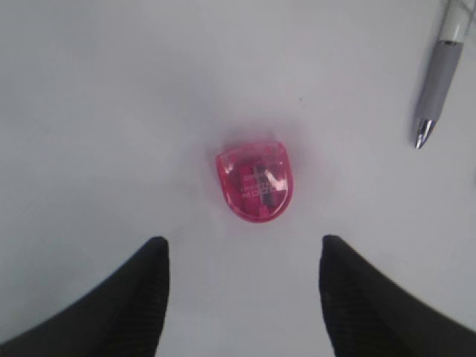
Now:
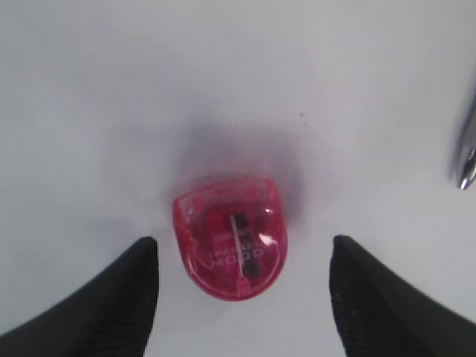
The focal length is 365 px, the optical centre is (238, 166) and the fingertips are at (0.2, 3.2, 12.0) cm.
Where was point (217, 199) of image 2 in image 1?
[245, 154]
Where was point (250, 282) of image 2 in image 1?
[268, 209]
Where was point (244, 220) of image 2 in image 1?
[263, 167]
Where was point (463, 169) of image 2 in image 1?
[417, 134]
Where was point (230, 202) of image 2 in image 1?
[253, 156]
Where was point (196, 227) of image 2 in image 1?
[232, 172]
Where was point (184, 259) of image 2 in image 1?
[225, 194]
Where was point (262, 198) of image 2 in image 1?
[274, 153]
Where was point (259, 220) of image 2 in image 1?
[273, 167]
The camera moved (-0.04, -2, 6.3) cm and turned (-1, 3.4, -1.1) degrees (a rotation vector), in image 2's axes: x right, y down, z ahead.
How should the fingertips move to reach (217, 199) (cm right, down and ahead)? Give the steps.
Same point in image 1: (245, 154)
Lens distortion: small
Corrected for the turn = (245, 154) rotated by (1, -3.4, 1.1) degrees = (224, 148)
Disparity in y = 148 - 199 = -51 px
Pixels from centre = 148 - 166 = -18 px
Depth = (focal length * move down - pixels from centre * move ahead) / disparity = (365 * (-2) - (-18) * 6.3) / (-51) = (-730 - (-113.4)) / (-51) = -616.6 / (-51) = 12.1 cm
Right of the camera = (x - centre x) * depth / focal length = (217 - 238) * 12.1 / 365 = -0.7 cm
Down from the camera = (y - centre y) * depth / focal length = (199 - 166) * 12.1 / 365 = 1.1 cm
From the fingertips = (right, down, depth) - fingertips = (-0.7, 1.1, 12.1) - (0.2, 3.2, 12.0) = (-0.9, -2.1, 0.1) cm
Between the fingers? no
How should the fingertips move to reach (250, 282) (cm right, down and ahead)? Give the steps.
Same point in image 1: (268, 209)
Lens distortion: small
Corrected for the turn = (268, 209) rotated by (1, -3.4, 1.1) degrees = (245, 203)
Disparity in y = 203 - 282 = -79 px
Pixels from centre = 203 - 166 = 37 px
Depth = (focal length * move down - pixels from centre * move ahead) / disparity = (365 * (-2) - 37 * 6.3) / (-79) = (-730 - 233.1) / (-79) = -963.1 / (-79) = 12.2 cm
Right of the camera = (x - centre x) * depth / focal length = (250 - 238) * 12.2 / 365 = 0.4 cm
Down from the camera = (y - centre y) * depth / focal length = (282 - 166) * 12.2 / 365 = 3.9 cm
From the fingertips = (right, down, depth) - fingertips = (0.4, 3.9, 12.2) - (0.2, 3.2, 12.0) = (0.2, 0.7, 0.2) cm
Between the fingers? yes
